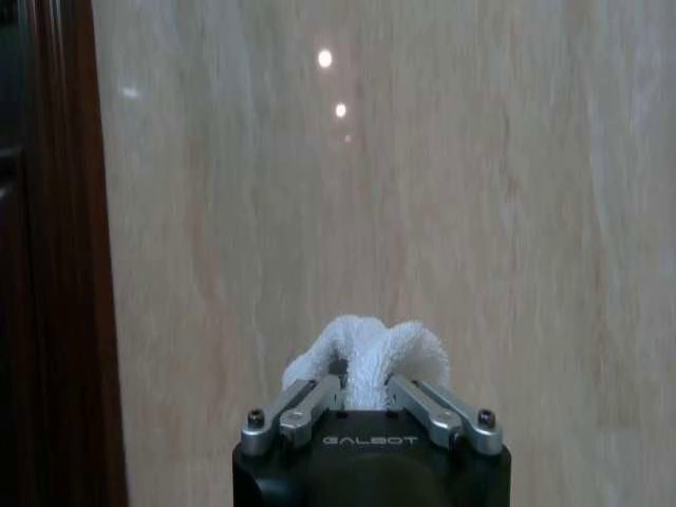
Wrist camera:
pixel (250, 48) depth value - 343 mm
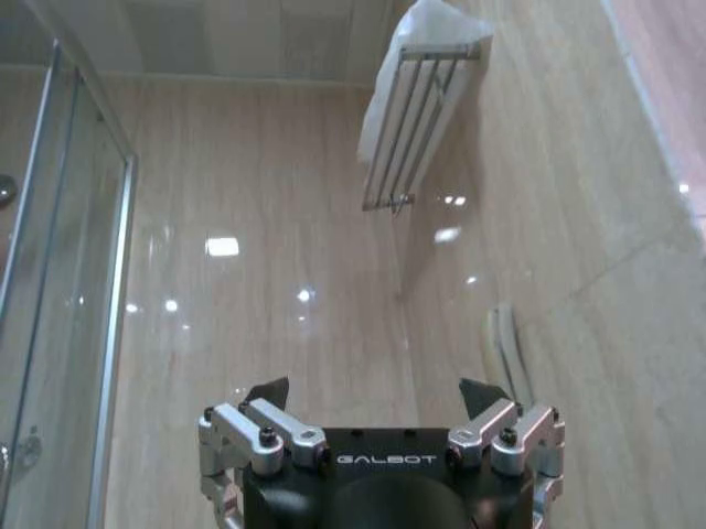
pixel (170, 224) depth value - 1361 mm
